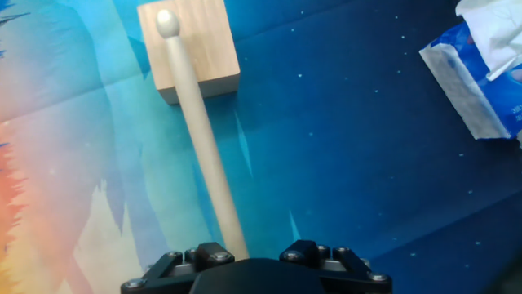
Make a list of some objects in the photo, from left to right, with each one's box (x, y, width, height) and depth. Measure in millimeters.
wooden block: [138, 0, 102, 105]; 253 mm
wooden drumstick: [156, 10, 93, 250]; 240 mm
blue tissue pack: [420, 23, 102, 116]; 286 mm

